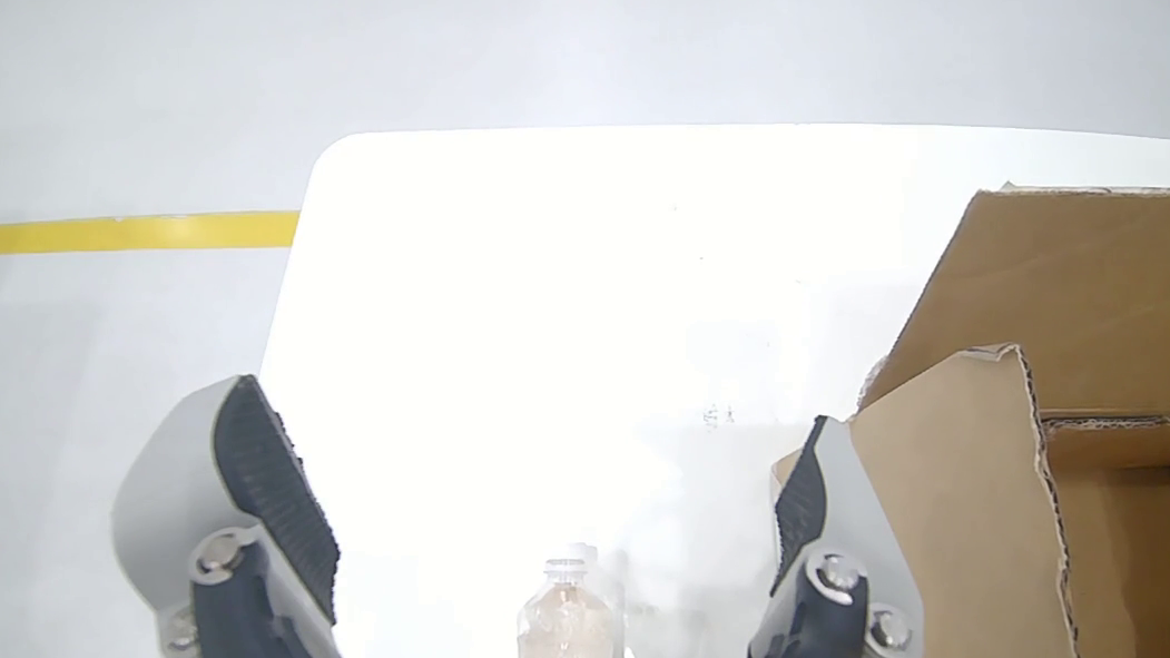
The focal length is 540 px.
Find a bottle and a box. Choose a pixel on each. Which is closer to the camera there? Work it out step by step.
Bottle: at (563, 629), depth ≈ 36.6 cm
Box: at (1048, 327), depth ≈ 19.8 cm
Depths: 19.8 < 36.6
Closer: box
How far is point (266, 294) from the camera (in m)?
1.233
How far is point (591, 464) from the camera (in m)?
0.424
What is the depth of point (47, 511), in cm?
116.6
